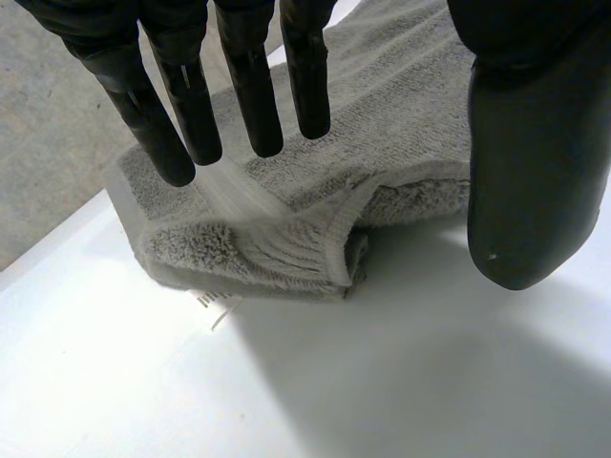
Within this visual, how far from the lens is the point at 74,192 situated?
2.013ft

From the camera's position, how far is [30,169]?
0.58 m

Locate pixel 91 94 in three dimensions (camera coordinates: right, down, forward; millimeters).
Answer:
(-339, -216, 585)

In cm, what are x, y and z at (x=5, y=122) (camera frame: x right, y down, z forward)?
(-44.2, -16.1, 54.6)

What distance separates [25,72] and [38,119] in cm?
6.5

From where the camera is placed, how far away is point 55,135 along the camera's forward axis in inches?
22.78

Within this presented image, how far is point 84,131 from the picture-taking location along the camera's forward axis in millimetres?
595

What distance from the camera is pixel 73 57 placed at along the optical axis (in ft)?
1.84

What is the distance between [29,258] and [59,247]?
0.407ft

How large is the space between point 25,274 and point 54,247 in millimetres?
53

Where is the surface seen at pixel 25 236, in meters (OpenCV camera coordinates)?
(-0.454, 0.006, 0.599)

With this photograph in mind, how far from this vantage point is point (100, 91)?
58.7 cm

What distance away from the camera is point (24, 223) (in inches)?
23.38

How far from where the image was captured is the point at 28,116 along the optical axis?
1.825ft

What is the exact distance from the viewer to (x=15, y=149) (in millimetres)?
561
